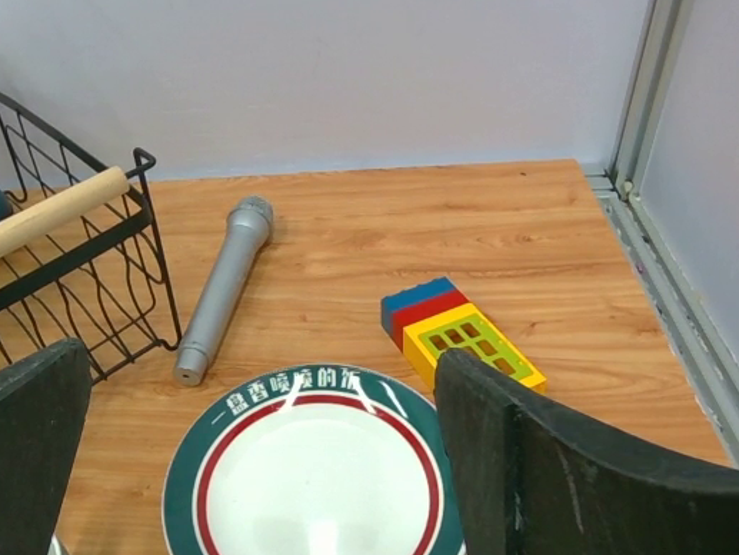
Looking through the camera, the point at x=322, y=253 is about 634 millimetres away.
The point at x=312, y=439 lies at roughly 438 millimetres from the camera.
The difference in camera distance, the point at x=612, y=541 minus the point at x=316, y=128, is -665 millimetres.
